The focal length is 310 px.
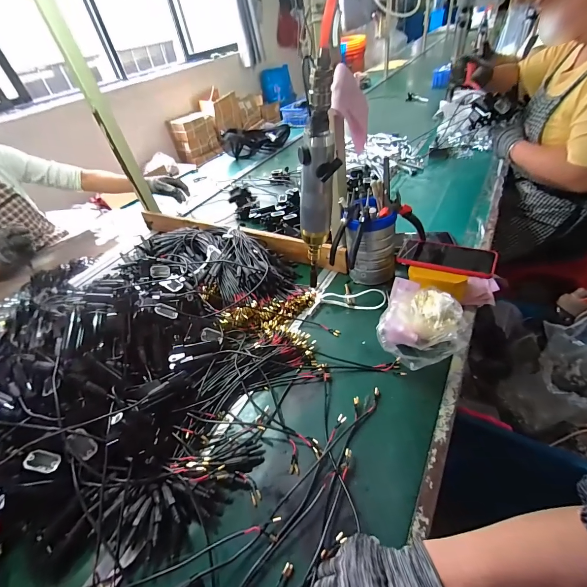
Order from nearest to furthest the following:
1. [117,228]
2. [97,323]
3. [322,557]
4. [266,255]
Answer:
[322,557] < [97,323] < [266,255] < [117,228]

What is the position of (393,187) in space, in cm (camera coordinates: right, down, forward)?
(33.5, -35.5, 102.1)

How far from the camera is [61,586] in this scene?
0.368 m

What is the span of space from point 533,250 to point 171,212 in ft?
4.151

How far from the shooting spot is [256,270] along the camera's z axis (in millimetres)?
651

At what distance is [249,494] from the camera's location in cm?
39.9

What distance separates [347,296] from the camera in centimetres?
62.1

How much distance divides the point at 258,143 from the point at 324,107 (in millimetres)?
1364

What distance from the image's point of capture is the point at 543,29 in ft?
4.788

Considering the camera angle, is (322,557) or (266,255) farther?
(266,255)

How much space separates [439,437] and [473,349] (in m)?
0.499

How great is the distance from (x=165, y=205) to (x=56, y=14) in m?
0.545

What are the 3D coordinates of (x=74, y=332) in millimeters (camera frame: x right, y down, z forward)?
(-335, 59, 466)

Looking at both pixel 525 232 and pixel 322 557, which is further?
pixel 525 232

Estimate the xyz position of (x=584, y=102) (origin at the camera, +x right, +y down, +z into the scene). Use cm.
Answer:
(71.0, -46.7, 74.4)

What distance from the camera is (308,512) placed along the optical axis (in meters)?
0.375

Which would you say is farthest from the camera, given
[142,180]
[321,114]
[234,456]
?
[142,180]

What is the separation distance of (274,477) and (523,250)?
3.567 feet

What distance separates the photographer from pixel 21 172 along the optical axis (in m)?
1.007

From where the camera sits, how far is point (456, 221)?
2.667 ft

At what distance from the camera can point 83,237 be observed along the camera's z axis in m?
1.059

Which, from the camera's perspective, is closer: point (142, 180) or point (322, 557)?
point (322, 557)

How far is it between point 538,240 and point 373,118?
5.310ft
